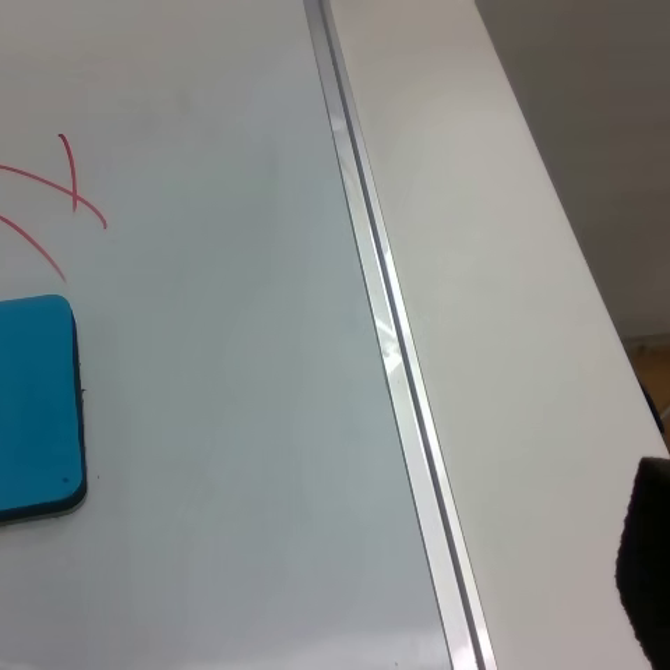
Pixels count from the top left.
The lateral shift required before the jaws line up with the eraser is 10.4 cm left.
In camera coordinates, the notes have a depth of 52.6 cm.
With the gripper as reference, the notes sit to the left.
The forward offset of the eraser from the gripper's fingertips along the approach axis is 25.7 cm.
